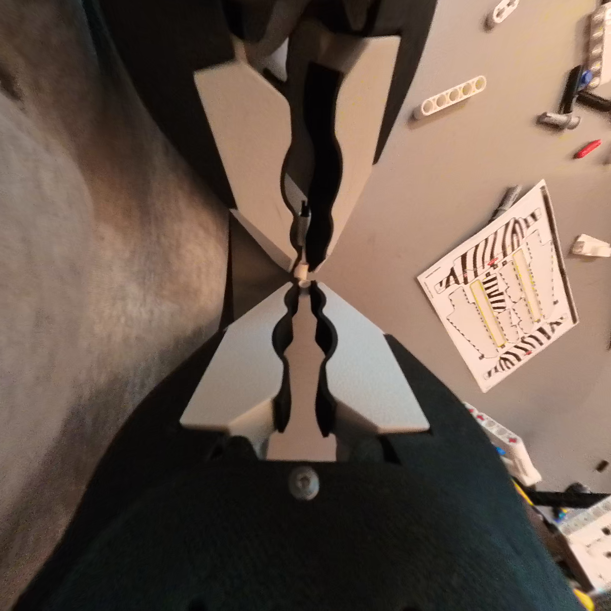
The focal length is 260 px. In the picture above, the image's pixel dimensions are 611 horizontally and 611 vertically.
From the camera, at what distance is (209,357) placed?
0.083 m

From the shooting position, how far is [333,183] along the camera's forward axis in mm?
108

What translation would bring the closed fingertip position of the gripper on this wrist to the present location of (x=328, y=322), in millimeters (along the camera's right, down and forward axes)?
(9, 21, -53)

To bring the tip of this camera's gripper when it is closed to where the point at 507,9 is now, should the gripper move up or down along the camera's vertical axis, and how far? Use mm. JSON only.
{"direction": "up", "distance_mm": 142}

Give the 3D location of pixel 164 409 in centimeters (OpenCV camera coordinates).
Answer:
(-3.7, 2.7, 6.7)

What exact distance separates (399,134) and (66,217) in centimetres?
16.5

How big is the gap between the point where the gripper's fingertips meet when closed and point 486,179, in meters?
0.139

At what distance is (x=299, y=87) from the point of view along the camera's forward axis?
95 millimetres

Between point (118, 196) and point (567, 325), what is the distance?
34.0cm

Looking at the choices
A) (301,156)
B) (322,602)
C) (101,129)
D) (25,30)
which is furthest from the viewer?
(301,156)

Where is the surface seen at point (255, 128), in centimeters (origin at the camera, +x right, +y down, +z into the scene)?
(-1.5, -5.3, 7.7)

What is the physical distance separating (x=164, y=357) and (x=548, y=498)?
319 millimetres

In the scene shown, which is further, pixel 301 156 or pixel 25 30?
pixel 301 156

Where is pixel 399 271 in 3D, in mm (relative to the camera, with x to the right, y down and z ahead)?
(66, -24, 180)

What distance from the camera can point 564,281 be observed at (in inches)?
8.28

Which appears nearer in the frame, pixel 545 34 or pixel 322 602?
pixel 322 602

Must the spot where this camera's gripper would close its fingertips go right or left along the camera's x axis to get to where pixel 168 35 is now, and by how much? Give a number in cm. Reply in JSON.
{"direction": "left", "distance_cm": 3.0}

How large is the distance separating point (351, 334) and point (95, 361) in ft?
0.327

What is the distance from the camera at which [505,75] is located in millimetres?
150

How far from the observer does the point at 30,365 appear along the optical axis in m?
0.080

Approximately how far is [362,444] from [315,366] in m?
0.135

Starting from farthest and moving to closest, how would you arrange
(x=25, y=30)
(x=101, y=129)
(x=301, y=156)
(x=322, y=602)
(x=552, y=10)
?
(x=552, y=10), (x=301, y=156), (x=101, y=129), (x=25, y=30), (x=322, y=602)

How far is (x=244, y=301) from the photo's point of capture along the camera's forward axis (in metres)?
0.165

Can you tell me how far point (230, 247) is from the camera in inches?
6.05

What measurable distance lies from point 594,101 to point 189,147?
9.70 inches

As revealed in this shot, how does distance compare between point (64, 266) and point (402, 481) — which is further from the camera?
point (64, 266)

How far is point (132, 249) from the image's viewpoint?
10.6 cm
